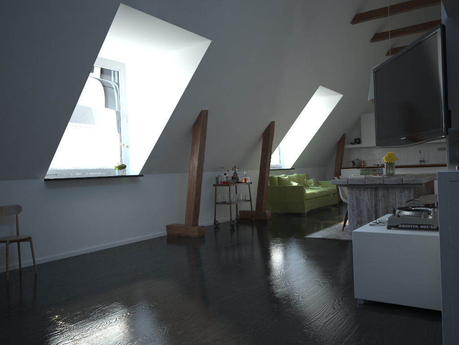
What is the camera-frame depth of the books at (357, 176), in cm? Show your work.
Opposite edges: (348, 177), (364, 177)
Real span across the line of sight: about 22.2 cm
Span in the image = 364 - 348 = 16 px
Focal length: about 400 px
Depth = focal length * real span / span in the image = 400 * 22.2 / 16 = 555.0 cm
